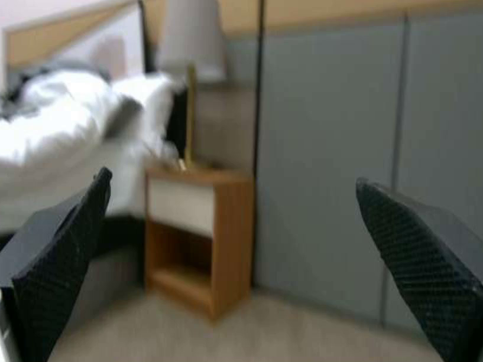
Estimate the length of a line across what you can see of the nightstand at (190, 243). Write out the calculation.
True size ~ 48.7 cm
Endpoints: (145, 242), (252, 245)
Size in pixels = sqrt((252 - 145)**2 + (245 - 242)**2) = 107 px
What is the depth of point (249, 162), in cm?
137.9
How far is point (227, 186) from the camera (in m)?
1.13
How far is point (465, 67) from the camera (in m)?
0.97
